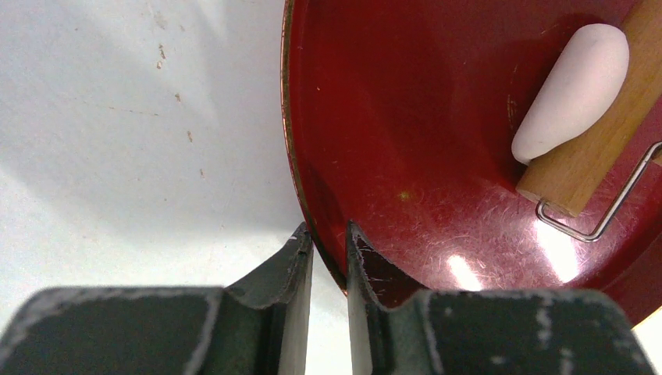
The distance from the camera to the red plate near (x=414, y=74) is 145 mm.
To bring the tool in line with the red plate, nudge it right.
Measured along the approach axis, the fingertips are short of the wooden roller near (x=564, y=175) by 22 mm.
